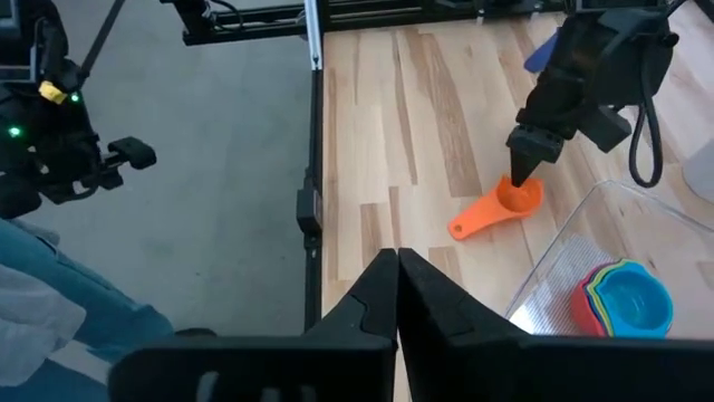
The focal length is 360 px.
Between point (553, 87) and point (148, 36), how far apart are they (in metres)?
2.478

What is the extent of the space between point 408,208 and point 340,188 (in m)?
0.106

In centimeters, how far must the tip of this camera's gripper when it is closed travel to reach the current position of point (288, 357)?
7.7

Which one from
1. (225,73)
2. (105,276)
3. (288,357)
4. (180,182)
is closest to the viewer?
(288,357)

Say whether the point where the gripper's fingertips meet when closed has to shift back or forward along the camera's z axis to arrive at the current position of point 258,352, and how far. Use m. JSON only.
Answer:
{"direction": "back", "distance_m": 0.075}

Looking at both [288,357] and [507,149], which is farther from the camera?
[507,149]

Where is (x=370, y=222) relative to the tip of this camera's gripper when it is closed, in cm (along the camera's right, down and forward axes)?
(0.3, 0.8, 40.3)

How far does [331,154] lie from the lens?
577mm

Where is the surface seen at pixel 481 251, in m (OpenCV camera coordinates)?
(0.159, 0.063, 0.479)

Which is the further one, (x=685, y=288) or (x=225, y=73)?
(x=225, y=73)

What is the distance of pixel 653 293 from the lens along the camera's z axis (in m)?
0.374

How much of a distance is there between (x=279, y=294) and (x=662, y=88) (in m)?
1.201

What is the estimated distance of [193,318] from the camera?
4.257 feet

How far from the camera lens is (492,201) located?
493 millimetres

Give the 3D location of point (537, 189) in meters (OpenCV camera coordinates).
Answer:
(0.239, -0.020, 0.490)

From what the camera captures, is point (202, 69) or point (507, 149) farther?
point (202, 69)

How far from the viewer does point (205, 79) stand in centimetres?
192.8

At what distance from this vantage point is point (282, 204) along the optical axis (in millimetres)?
1509

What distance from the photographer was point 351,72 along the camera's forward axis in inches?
26.25

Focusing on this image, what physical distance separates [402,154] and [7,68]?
458 millimetres

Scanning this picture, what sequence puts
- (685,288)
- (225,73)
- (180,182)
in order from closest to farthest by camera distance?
(685,288), (180,182), (225,73)

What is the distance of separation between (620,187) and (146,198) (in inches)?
66.40

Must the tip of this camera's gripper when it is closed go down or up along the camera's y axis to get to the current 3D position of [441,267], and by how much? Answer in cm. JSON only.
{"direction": "down", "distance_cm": 6.4}

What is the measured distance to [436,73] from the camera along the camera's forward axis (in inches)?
25.62

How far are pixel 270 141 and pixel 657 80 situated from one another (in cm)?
153.0

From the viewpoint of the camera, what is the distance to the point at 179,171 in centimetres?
163.3

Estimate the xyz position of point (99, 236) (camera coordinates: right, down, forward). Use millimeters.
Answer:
(-1092, 133, 1493)
